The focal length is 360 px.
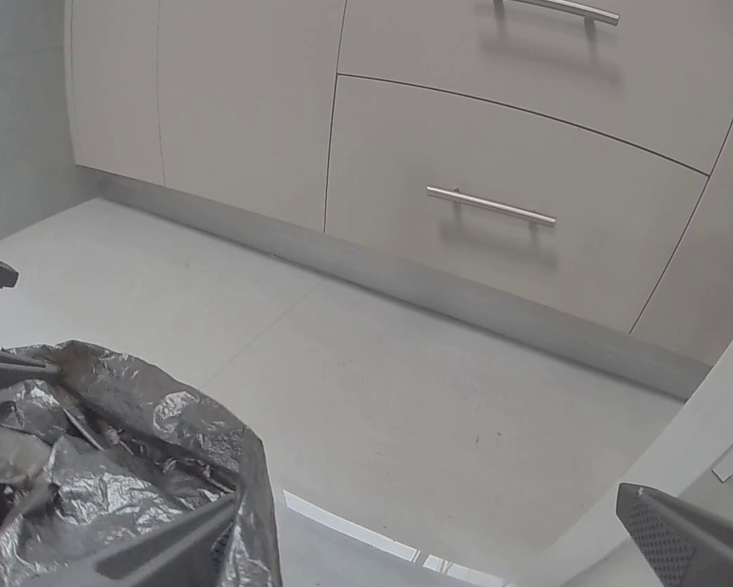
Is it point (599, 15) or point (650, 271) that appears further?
point (650, 271)

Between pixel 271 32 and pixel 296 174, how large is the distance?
199 millimetres

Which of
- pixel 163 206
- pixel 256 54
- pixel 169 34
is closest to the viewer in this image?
pixel 256 54

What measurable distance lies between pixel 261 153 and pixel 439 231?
0.293m

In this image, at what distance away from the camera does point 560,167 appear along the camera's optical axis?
34.9 cm

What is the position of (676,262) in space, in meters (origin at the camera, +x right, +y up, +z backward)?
(0.358, 0.041, -0.324)

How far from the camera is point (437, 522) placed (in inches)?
11.93

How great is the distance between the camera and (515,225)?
40.4cm

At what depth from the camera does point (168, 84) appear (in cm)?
54.6

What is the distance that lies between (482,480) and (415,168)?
1.215 feet

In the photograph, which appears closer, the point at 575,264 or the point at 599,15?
the point at 599,15

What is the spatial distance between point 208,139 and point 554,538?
720 millimetres

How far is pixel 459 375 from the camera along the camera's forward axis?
47.4 centimetres

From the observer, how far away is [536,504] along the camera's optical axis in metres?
0.314

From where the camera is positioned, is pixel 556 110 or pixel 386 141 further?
pixel 386 141

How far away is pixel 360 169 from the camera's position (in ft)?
1.530

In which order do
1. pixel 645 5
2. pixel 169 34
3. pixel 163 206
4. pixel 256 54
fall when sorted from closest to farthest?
pixel 645 5
pixel 256 54
pixel 169 34
pixel 163 206

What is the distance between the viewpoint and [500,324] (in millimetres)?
543

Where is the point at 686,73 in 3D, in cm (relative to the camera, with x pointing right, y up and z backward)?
(30.4, 22.9, -23.7)

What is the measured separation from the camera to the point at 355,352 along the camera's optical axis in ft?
1.637

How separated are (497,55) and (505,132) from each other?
0.084 m

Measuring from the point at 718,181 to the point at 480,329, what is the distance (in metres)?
0.397

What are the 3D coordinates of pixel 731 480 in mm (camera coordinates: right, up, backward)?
(498, -264, -301)
